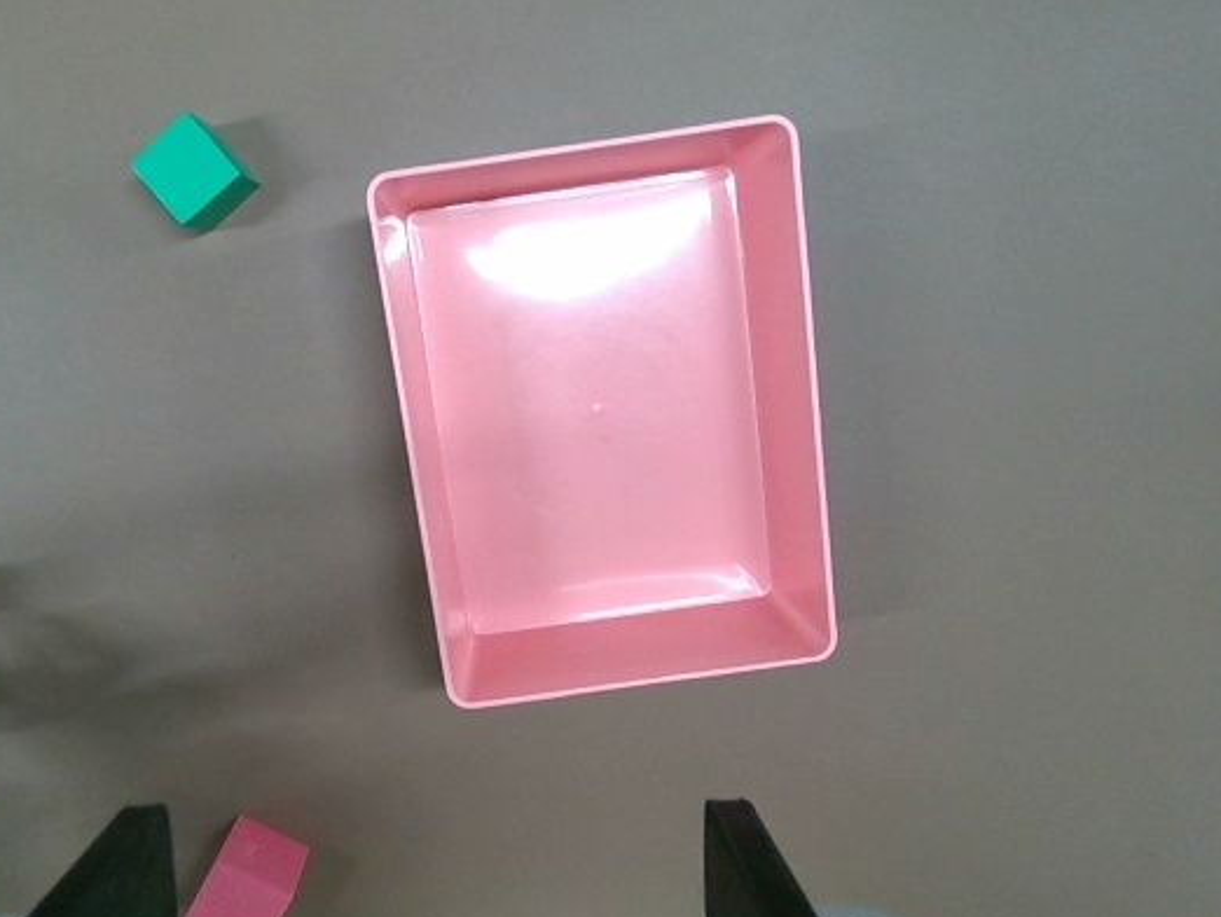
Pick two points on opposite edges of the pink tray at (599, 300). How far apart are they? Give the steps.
Real size ≈ 32.2 cm
Opposite edges: (579, 146), (655, 679)
Size in the image = √((655 − 579)² + (679 − 146)²) = 538 px
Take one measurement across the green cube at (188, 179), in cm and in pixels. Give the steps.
Real size ≈ 5.1 cm
Opposite edges: (164, 202), (225, 145)
Size in the image = √((225 − 164)² + (202 − 145)²) = 83 px
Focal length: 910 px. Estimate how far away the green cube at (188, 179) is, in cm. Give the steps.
Depth = focal length × real size / size in the image = 910 × 5.1 / 83 = 55.9 cm
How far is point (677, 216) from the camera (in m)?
0.594
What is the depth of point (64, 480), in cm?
63.4
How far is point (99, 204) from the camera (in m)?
0.598
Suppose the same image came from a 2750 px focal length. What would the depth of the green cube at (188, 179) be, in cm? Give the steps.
Depth = focal length × real size / size in the image = 2750 × 5.1 / 83 = 169.0 cm
